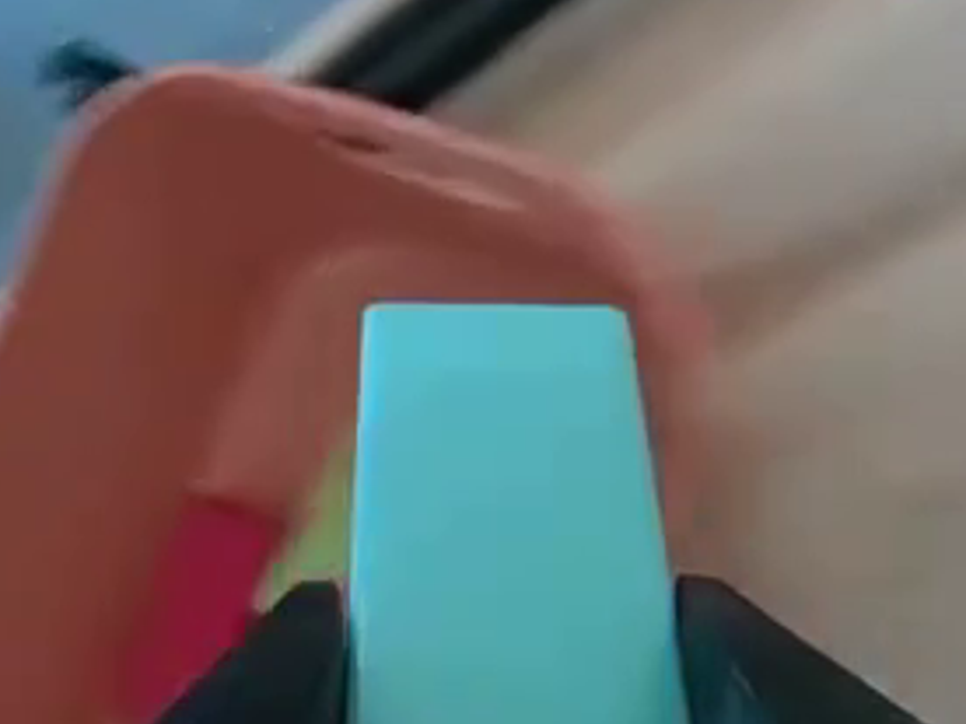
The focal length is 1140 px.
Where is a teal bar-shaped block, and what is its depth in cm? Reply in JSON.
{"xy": [498, 578], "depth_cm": 9.8}
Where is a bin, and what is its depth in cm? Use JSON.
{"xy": [145, 403], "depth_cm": 27.9}
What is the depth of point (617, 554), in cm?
10.0
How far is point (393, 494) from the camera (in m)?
0.105
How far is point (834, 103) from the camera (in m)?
0.247
